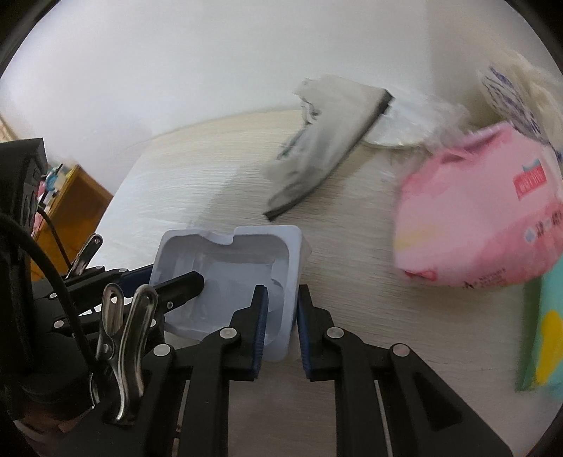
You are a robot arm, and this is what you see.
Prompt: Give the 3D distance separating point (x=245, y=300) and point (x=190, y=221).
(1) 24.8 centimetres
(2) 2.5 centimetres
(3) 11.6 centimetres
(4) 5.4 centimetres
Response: 3

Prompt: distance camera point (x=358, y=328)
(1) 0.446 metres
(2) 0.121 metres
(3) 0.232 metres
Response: 2

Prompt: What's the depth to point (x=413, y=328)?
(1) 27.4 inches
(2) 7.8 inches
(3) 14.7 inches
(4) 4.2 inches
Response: 4

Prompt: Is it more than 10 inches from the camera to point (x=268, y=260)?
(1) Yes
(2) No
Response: 2

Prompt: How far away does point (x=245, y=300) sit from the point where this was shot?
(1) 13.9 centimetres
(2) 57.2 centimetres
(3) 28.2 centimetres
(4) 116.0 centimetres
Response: 1

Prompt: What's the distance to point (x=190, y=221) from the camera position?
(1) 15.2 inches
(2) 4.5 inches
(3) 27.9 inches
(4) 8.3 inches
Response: 4

